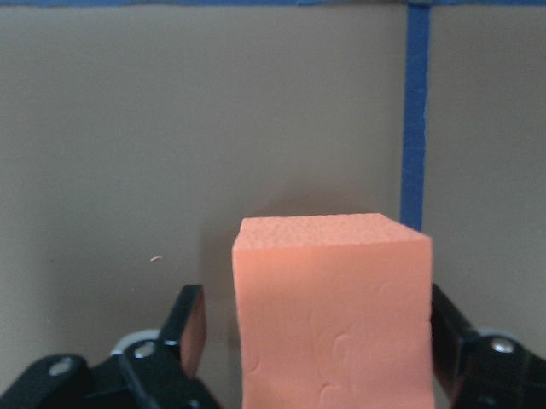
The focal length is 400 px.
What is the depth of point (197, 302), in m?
0.14
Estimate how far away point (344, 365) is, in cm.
11.6
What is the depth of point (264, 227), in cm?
14.7
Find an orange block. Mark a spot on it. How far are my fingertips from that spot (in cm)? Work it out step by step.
Where the fingertips would meet: pixel (308, 299), depth: about 15.9 cm
Orange block: pixel (333, 289), depth: about 11.3 cm
Forward = object depth - fingertip depth = 11.3 - 15.9 = -4.6 cm
Right of the fingertips: about 0.4 cm
Down from the fingertips: about -1.4 cm
Distance = sqrt(forward^2 + right^2 + down^2) = sqrt((-4.6)^2 + 0.4^2 + (-1.4)^2) = 4.8 cm
